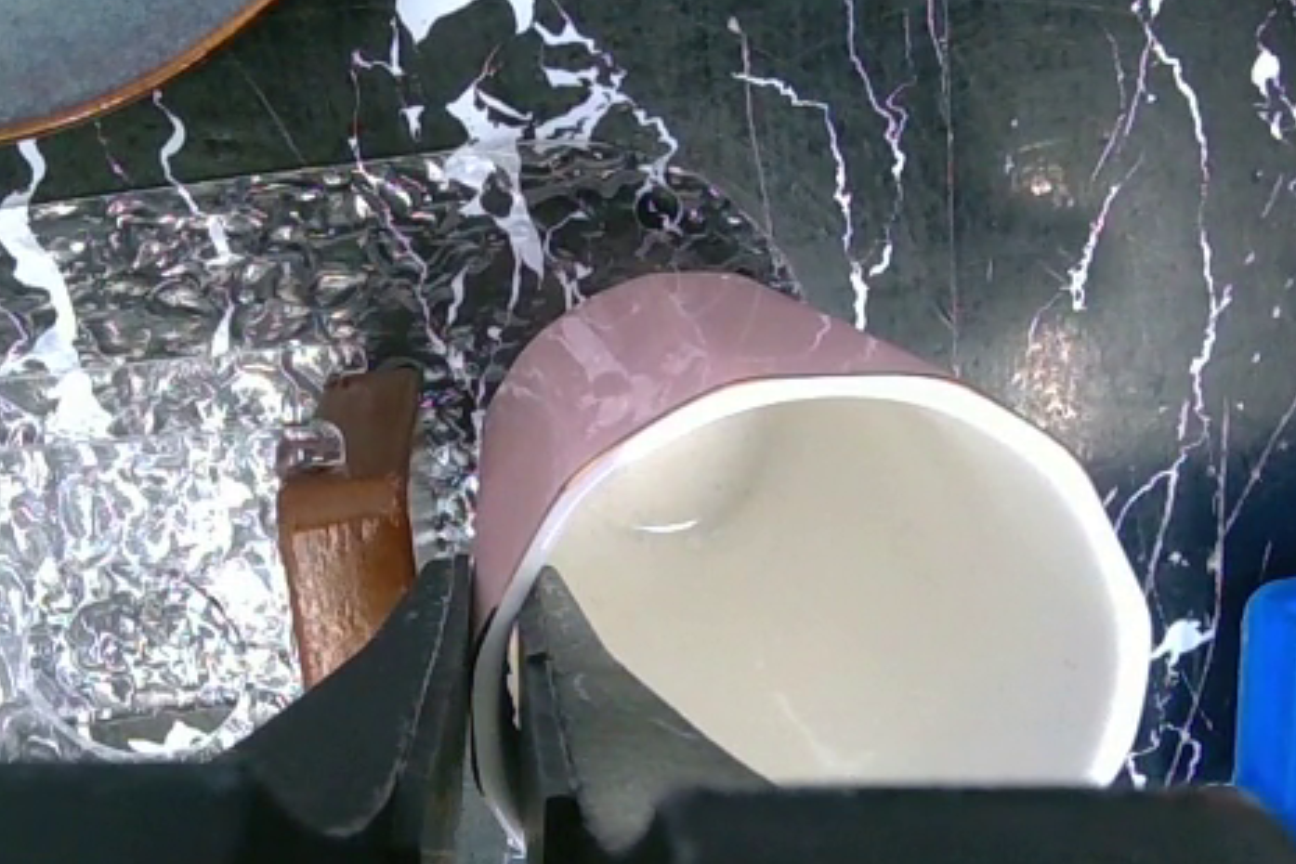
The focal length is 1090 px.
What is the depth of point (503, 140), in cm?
22.3
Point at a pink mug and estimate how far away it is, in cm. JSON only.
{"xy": [865, 575], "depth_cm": 18.9}
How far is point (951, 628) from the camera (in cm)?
16.5
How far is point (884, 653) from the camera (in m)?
0.179
